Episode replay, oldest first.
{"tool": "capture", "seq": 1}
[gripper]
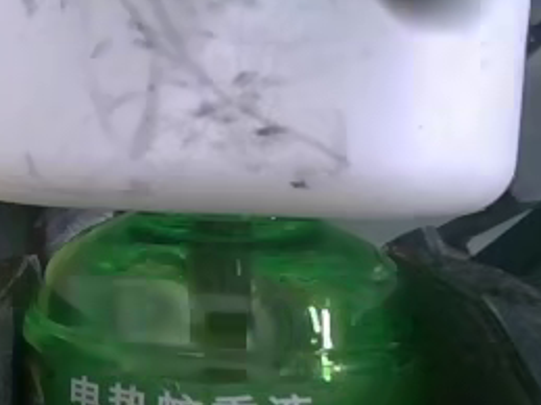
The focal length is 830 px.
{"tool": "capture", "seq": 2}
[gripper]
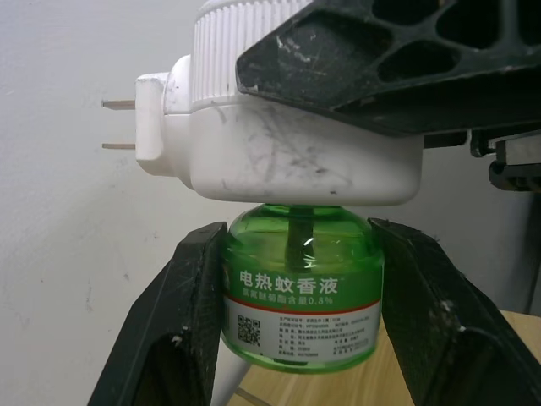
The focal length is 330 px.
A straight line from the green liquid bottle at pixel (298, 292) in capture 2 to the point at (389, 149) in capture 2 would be 3.6 cm long.
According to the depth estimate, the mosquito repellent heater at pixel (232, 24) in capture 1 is 6.4 cm from the camera.
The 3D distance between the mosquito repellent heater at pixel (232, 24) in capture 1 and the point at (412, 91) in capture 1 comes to 1.5 cm.
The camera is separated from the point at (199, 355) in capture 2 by 6.1 cm.
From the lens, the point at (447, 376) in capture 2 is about 6.0 cm away.
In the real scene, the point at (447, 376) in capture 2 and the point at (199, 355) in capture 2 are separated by 4.6 cm, point to point.
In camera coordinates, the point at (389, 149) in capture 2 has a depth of 7.1 cm.
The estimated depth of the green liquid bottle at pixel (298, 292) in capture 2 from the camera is 6.9 cm.
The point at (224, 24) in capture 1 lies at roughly 6.4 cm from the camera.
